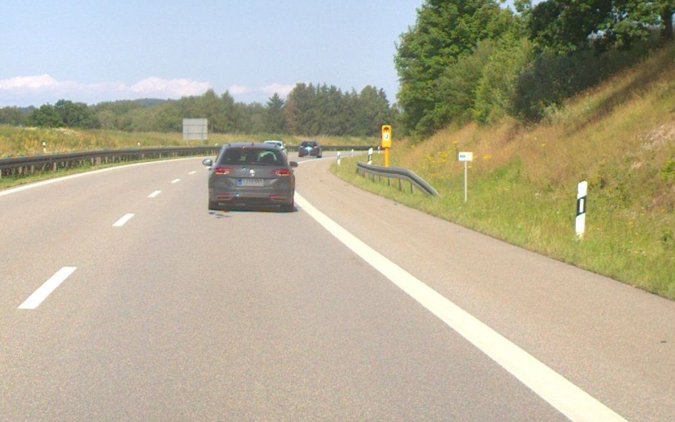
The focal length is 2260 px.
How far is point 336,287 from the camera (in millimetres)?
22412

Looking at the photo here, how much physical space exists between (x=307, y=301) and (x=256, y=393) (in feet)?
22.9

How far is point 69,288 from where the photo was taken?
21053 mm

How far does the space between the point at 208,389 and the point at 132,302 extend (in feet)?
20.4

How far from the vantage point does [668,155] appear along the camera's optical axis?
51569 millimetres

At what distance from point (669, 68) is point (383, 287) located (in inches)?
1887

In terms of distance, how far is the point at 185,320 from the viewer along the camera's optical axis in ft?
59.2

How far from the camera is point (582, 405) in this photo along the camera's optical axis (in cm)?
1291

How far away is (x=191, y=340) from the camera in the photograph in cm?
1634

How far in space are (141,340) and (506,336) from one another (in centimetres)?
311

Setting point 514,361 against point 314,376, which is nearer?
point 314,376

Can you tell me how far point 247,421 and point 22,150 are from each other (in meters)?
56.5

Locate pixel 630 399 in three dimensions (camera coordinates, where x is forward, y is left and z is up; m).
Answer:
(13.35, -1.71, -1.09)

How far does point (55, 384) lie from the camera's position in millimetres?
13485

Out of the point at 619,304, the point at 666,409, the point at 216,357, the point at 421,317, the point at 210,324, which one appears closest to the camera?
the point at 666,409

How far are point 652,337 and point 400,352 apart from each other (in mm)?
2696

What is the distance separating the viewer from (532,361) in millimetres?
15519

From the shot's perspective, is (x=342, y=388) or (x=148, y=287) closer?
(x=342, y=388)

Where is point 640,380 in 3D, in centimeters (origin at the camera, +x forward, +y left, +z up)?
(1446, -191, -106)

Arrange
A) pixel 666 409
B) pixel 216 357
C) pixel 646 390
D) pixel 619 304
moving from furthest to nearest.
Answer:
pixel 619 304, pixel 216 357, pixel 646 390, pixel 666 409

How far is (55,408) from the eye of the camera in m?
12.1

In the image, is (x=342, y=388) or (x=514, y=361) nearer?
(x=342, y=388)

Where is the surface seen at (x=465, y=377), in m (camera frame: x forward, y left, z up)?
(14.40, -0.81, -1.05)
